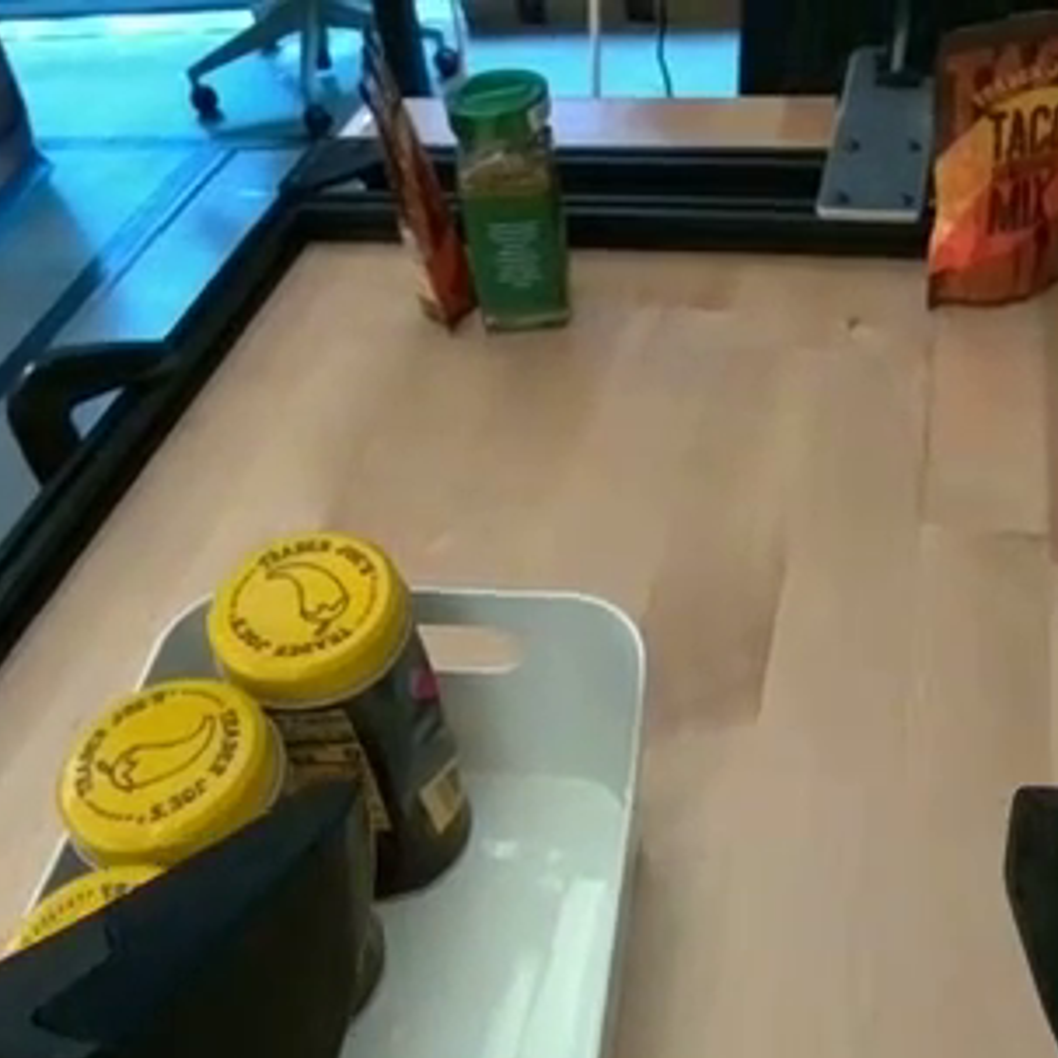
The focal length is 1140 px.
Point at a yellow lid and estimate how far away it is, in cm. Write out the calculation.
Pixel: (176, 769)
Endpoints: (67, 822), (266, 722)
Span in the image = √((266 − 67)² + (822 − 722)²) = 223 px
Real span ≈ 4.7 cm
Depth = focal length × real span / span in the image = 1140 × 4.7 / 223 = 24.0 cm
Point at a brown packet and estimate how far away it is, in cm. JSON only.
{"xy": [1028, 75], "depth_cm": 45.1}
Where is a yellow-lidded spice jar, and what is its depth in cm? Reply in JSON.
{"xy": [316, 640], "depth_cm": 27.0}
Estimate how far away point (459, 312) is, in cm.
55.4
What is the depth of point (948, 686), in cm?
37.7
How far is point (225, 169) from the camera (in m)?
2.74
